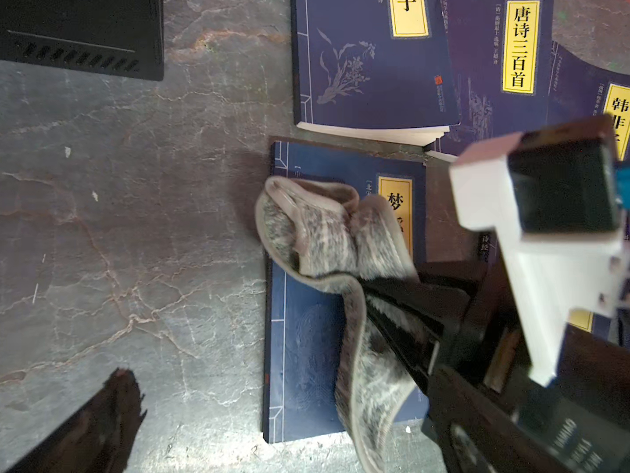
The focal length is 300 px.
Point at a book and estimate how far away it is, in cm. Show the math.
Location: (371, 64)
Opposite edges: (292, 51), (447, 47)
Size in pixels = √((447 − 292)² + (51 − 47)²) = 155 px
Physical size ≈ 13.3 cm
Distance = focal length × physical size ÷ size in pixels = 300 × 13.3 ÷ 155 = 25.7 cm
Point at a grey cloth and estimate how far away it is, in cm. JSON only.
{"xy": [330, 236], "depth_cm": 18.7}
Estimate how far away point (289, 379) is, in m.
0.198
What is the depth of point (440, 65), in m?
0.246
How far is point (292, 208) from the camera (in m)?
0.187
